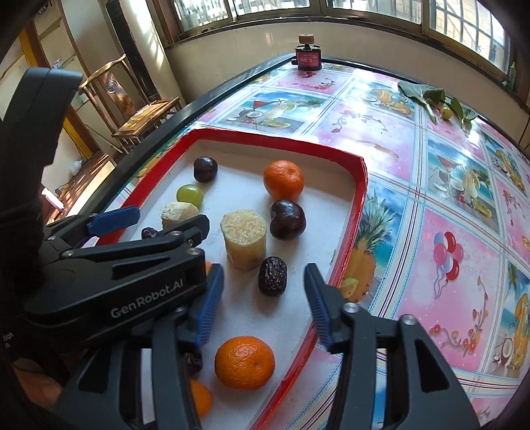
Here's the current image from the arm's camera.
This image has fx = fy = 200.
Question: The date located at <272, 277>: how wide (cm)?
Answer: 1.9cm

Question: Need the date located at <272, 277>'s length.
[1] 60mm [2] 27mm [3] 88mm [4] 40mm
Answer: 2

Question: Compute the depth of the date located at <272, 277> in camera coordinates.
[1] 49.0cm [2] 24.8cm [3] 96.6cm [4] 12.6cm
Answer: 4

